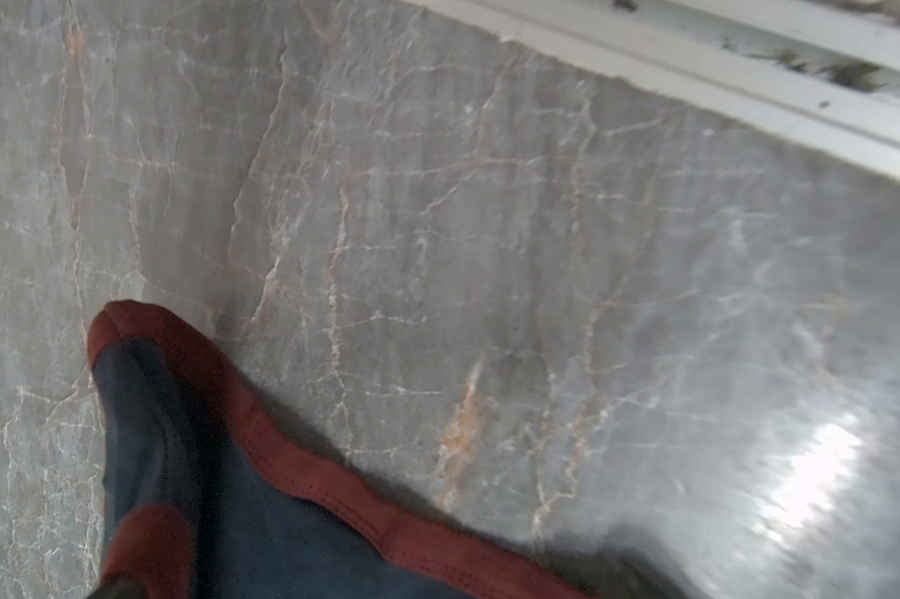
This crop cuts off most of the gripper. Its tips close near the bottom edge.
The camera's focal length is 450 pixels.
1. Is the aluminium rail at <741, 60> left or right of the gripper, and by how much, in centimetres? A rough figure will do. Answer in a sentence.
Measured sideways from the fingers, the position of the aluminium rail at <741, 60> is 9 centimetres to the right.
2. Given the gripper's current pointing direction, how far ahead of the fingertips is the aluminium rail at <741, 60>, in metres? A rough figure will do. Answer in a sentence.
The approach depth from the fingertips to the aluminium rail at <741, 60> is about 0.07 metres.
